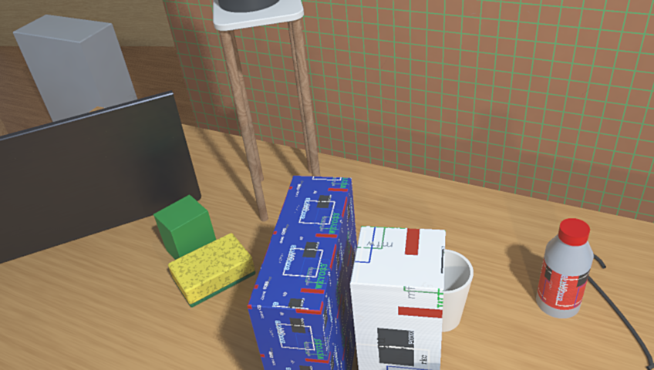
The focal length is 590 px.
Operator: What depth would a depth sensor at the camera report for the laptop at <92, 173> in mm?
Robot: 790 mm
Operator: Compared to the box at <399, 297>, how much farther from the lens is the block at <184, 227> in mm?
Robot: 280 mm
Operator: Is the camera closer to the point at <214, 237> than to the point at <548, 305>? Write 1 for yes and 0 for no.
Robot: 0
Operator: Which object has the greater depth, the point at <72, 214> or the point at <382, 327>?
Robot: the point at <72, 214>
Operator: What's the camera depth reading for the point at <19, 246> in mm?
Robot: 827 mm
